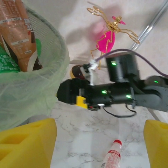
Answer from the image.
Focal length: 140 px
Distance and direction, both horizontal and vertical, from the gripper's aim to the brown-labelled bottle at (19, 35)?
Answer: Left: 12.2 cm / up: 3.5 cm
Is the green-labelled bottle at (1, 64) located at the right of the gripper, in this picture? (yes/no)
Answer: No
Tell me the distance from the viewpoint to the green-labelled bottle at (1, 64).
Answer: 20.3 cm
The brown-labelled bottle at (19, 35) — how far ahead of the fingertips along the approach axis?
Answer: 14.0 cm
